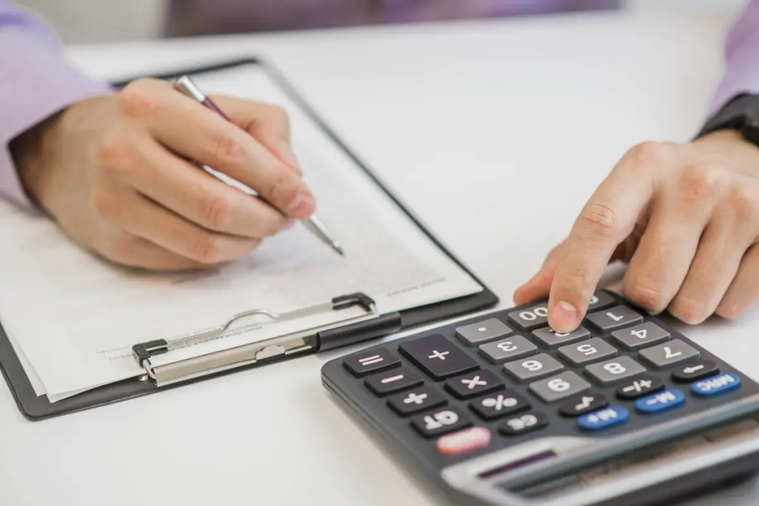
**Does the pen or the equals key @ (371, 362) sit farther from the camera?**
pen

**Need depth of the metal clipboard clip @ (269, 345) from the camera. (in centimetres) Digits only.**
55.1

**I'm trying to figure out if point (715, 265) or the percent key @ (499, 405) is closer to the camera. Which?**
percent key @ (499, 405)

